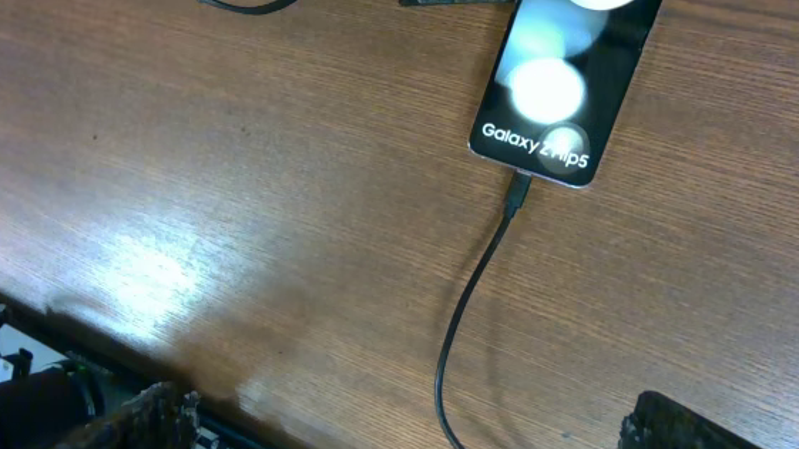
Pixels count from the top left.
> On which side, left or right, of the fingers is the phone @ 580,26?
From what I can see, right.
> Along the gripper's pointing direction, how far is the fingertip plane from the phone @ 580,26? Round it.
About 20 cm along the axis.
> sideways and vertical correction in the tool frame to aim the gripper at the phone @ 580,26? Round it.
The gripper should go 9 cm to the right and 7 cm up.
